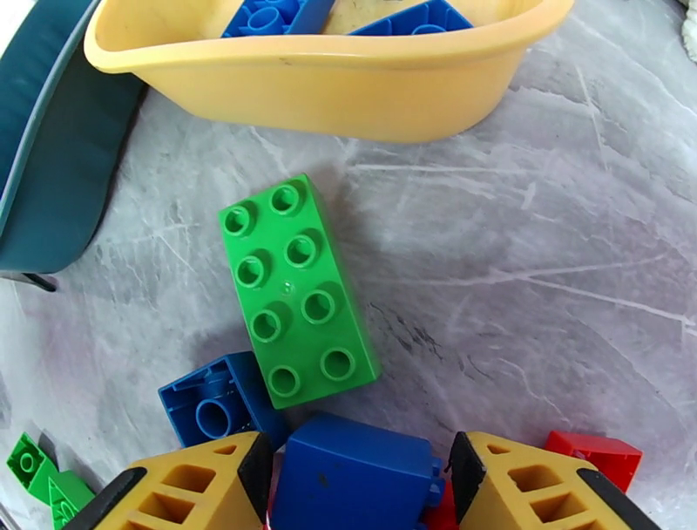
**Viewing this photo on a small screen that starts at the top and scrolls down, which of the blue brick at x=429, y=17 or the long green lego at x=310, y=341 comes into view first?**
the blue brick

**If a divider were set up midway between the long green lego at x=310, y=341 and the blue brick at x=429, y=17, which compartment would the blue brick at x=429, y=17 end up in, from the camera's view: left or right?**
right

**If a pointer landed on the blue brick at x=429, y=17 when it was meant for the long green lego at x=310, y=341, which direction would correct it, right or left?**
left

